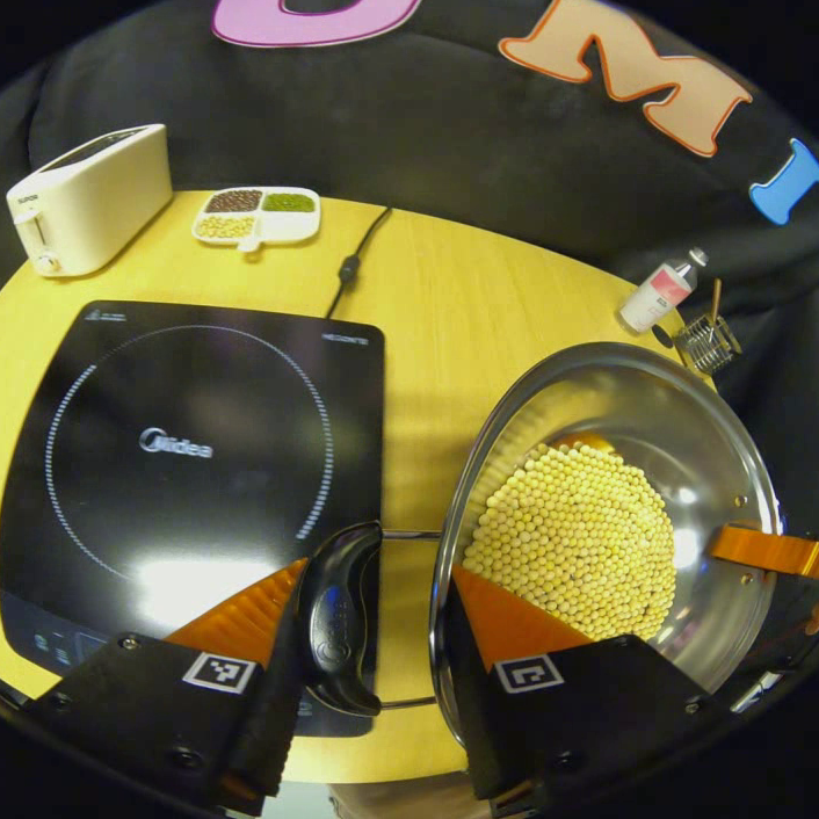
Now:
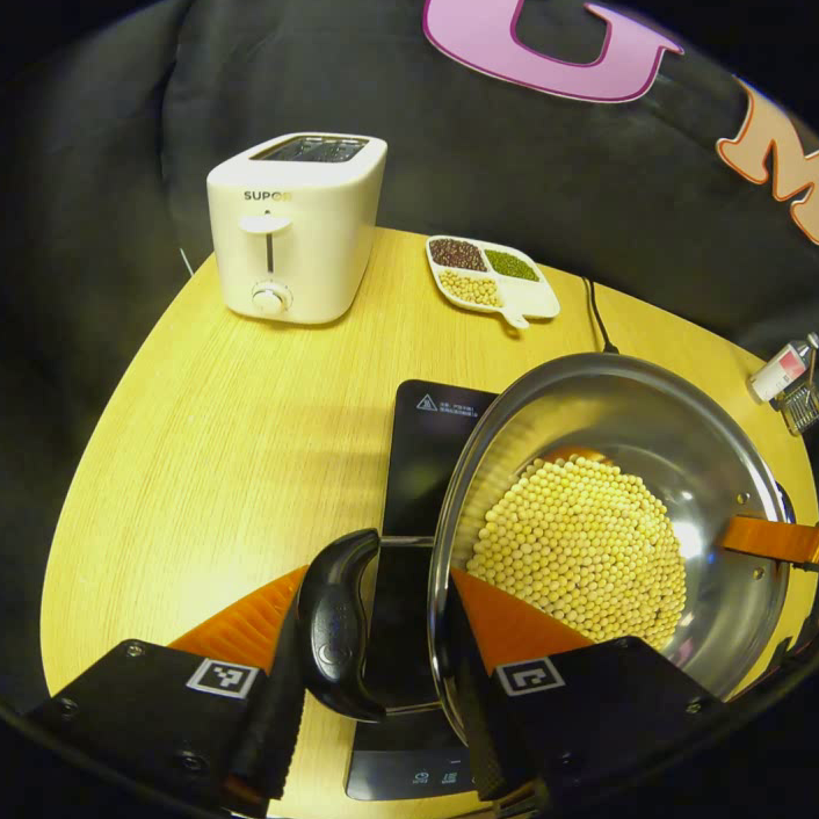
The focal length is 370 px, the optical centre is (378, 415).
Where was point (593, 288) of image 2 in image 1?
[390, 213]
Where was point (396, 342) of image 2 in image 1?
[137, 279]
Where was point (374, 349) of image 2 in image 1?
[119, 286]
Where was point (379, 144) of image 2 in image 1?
[151, 130]
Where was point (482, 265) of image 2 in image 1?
[253, 206]
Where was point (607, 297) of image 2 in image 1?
[408, 221]
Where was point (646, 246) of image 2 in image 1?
[451, 163]
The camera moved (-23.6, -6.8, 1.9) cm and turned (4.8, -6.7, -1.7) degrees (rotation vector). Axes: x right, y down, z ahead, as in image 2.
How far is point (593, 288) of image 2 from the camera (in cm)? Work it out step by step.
Match in image 1: (390, 213)
Lens distortion: too large to triangulate
Depth by eye ≈ 45.2 cm
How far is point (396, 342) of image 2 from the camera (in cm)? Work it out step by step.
Match in image 1: (137, 279)
Lens distortion: too large to triangulate
Depth by eye ≈ 34.2 cm
